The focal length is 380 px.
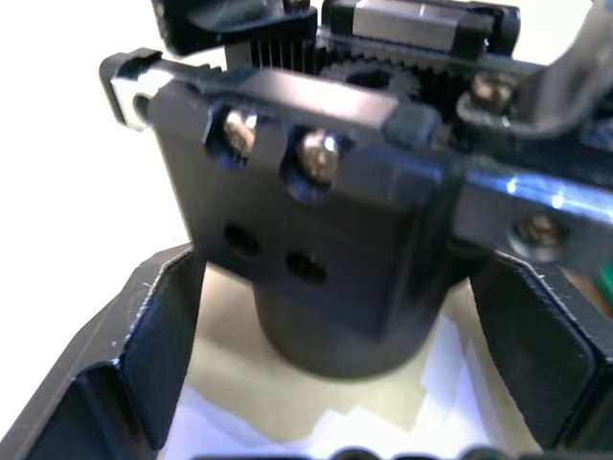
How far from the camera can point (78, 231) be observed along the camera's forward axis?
116mm

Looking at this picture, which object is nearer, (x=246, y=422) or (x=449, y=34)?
(x=449, y=34)

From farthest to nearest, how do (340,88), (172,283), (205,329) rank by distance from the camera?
(205,329) → (172,283) → (340,88)

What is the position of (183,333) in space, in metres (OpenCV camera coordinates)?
(-0.027, 0.023, 0.081)

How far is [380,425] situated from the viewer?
0.262 feet

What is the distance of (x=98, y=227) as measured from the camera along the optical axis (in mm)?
117

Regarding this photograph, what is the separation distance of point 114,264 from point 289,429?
0.067 m

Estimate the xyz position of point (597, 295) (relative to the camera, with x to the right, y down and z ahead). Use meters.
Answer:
(0.073, 0.017, 0.093)

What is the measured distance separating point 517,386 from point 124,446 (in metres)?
0.072

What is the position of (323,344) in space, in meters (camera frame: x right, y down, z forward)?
(0.003, 0.024, 0.077)

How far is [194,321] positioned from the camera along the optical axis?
8.9 centimetres

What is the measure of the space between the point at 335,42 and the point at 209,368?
7.6cm

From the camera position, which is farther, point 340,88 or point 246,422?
point 246,422

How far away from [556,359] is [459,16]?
0.059 meters

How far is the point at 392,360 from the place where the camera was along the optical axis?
0.271ft

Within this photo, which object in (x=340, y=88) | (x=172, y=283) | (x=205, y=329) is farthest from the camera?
(x=205, y=329)

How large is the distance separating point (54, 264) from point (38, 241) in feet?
0.041

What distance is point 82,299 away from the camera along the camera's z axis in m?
0.099

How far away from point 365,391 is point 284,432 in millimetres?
20

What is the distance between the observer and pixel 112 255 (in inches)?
4.30

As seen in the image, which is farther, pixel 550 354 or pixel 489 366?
pixel 489 366

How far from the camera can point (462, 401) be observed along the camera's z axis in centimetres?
8.2

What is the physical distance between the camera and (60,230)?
11.6cm
